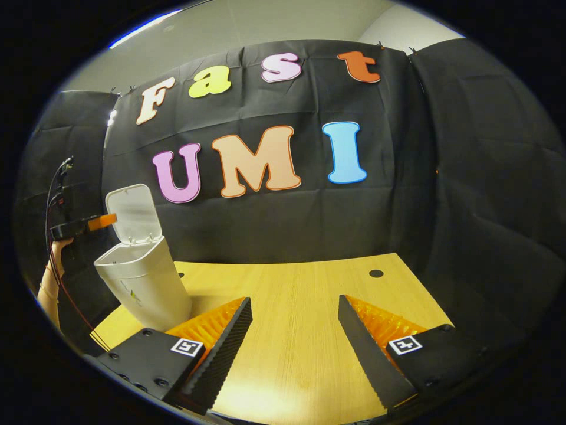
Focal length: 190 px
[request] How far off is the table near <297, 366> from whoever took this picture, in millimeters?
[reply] 284 millimeters
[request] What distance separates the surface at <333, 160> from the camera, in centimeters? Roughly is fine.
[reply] 71 centimeters
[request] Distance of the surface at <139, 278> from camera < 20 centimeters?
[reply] No
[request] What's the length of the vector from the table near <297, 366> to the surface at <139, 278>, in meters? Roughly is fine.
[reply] 0.42 meters
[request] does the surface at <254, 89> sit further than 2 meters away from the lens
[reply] No
